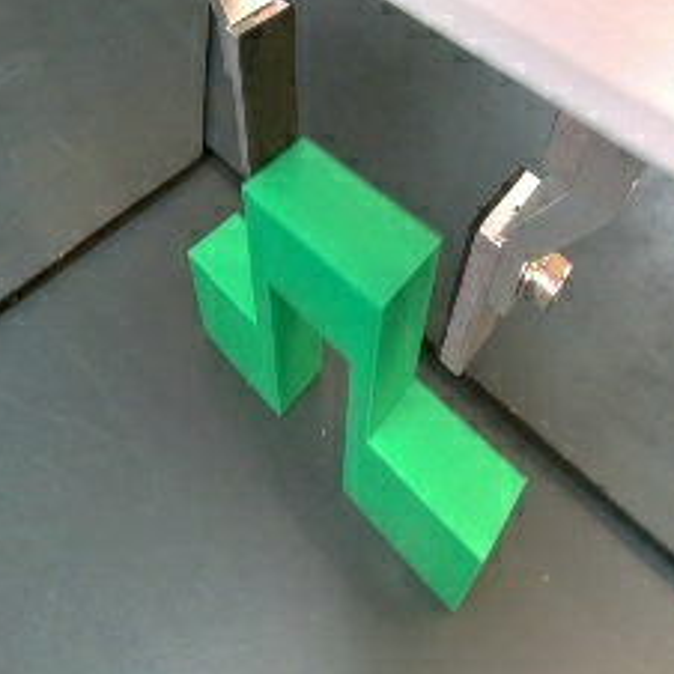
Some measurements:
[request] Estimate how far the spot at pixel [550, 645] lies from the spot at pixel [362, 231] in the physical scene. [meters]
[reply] 0.144 meters
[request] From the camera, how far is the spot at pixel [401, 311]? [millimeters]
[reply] 146 millimeters
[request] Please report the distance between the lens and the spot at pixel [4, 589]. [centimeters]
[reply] 18.7 centimeters
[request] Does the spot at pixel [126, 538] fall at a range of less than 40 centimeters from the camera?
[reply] yes
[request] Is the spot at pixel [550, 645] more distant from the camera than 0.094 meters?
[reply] yes
